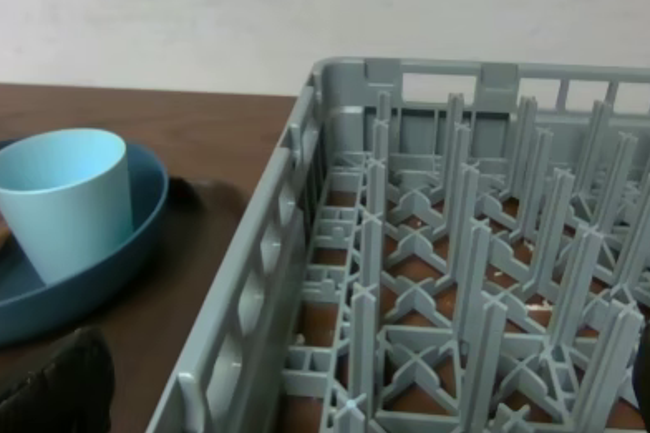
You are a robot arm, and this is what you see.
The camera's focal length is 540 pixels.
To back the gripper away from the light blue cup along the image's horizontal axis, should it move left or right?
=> right
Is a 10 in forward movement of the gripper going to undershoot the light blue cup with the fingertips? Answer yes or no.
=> no
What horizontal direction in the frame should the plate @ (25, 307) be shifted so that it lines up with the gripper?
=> right
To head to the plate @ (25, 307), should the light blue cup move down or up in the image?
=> down
